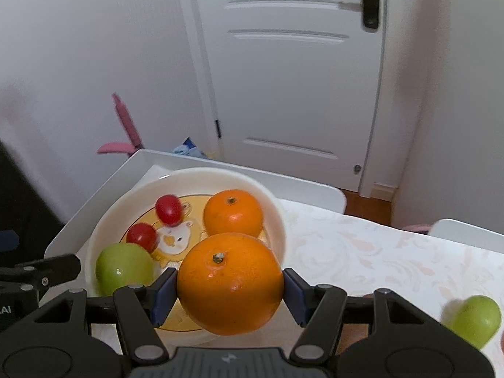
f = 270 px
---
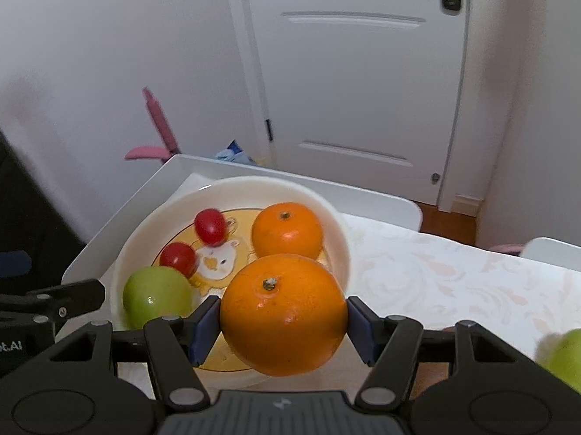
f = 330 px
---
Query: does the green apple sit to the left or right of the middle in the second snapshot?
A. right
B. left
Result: B.
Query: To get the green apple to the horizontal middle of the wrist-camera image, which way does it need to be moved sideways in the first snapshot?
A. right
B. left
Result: A.
